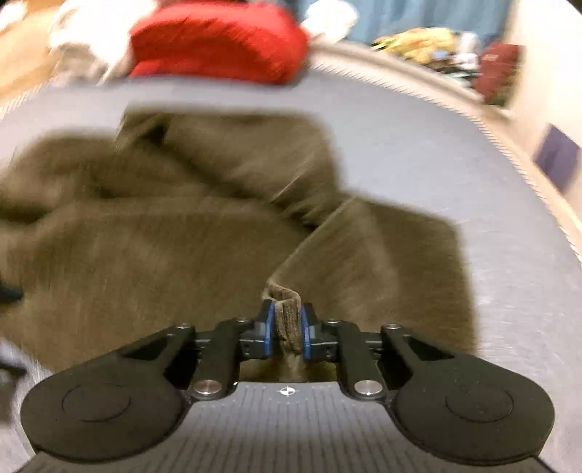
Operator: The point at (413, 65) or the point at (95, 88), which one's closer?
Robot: The point at (95, 88)
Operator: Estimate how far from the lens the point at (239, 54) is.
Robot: 0.67 m
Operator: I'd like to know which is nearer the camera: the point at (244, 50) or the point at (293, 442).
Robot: The point at (293, 442)
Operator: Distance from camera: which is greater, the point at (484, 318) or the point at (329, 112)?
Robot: The point at (329, 112)
